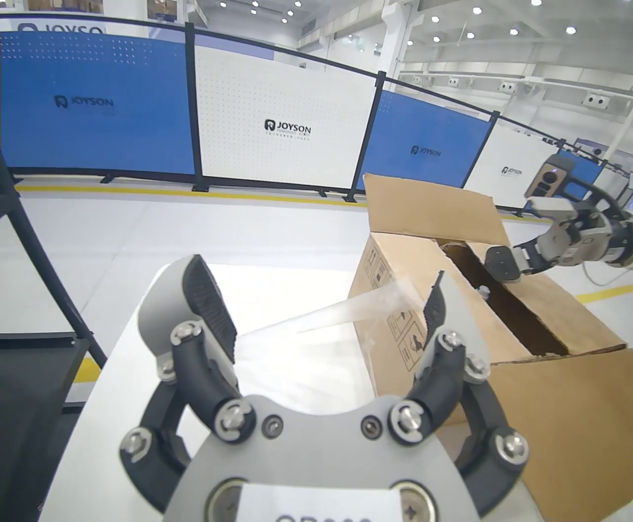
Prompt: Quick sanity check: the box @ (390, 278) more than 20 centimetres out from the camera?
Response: yes

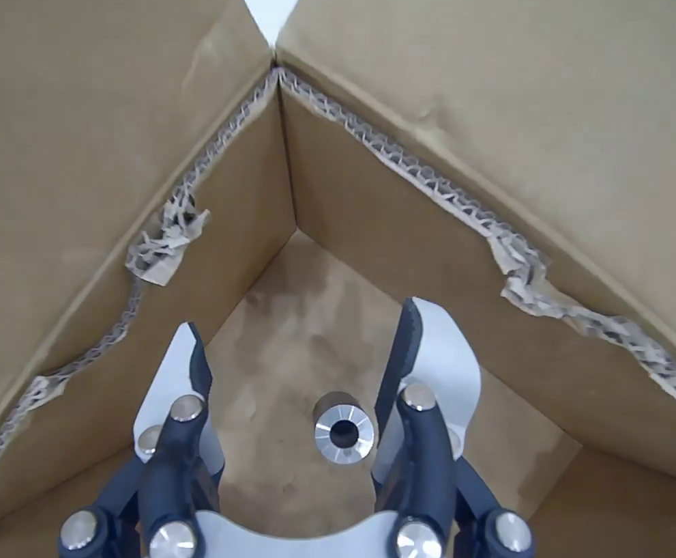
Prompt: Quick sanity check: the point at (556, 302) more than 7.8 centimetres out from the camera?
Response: yes

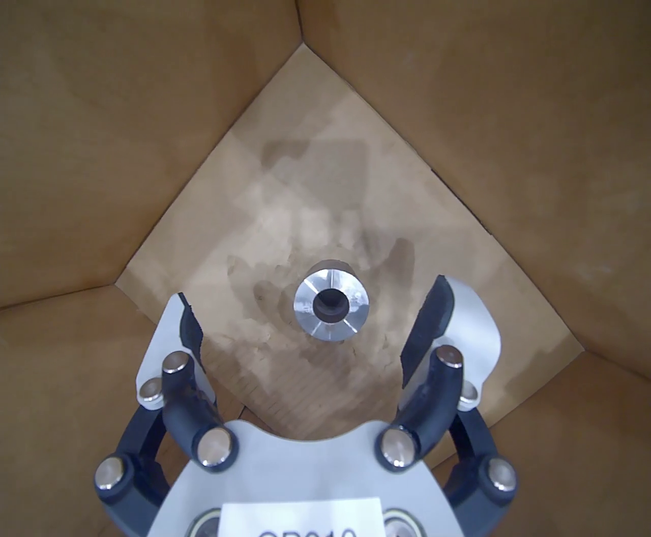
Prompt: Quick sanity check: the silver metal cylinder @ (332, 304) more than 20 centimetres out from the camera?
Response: no

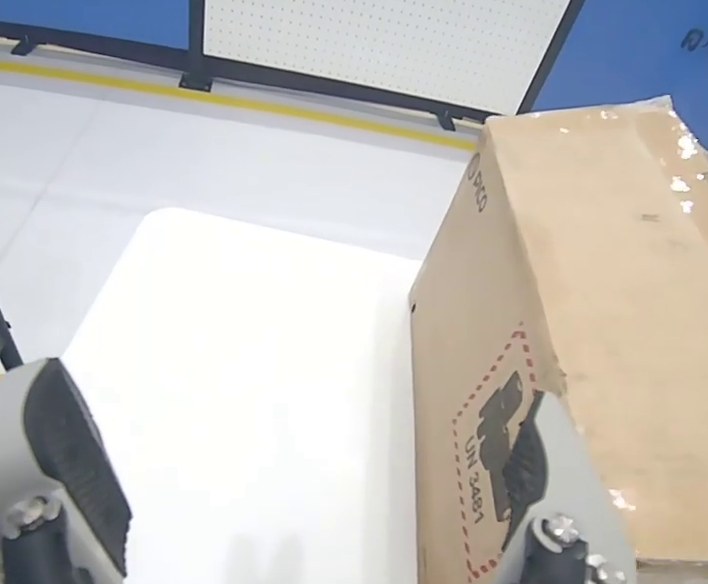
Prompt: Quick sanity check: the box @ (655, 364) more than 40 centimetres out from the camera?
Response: no

